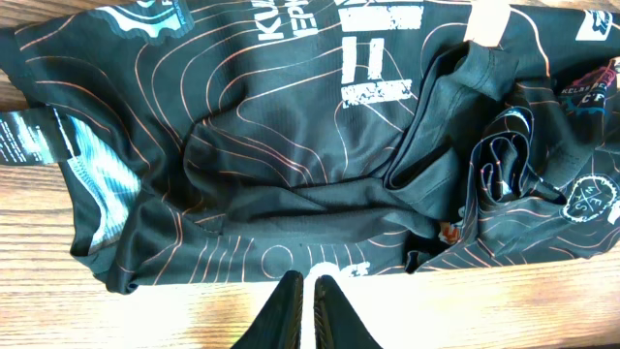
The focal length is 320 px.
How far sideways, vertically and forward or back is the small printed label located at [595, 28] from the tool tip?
7.1 inches to the right, 2.7 inches up and 5.8 inches forward, gripper frame.
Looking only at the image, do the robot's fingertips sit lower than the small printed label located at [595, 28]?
Yes.
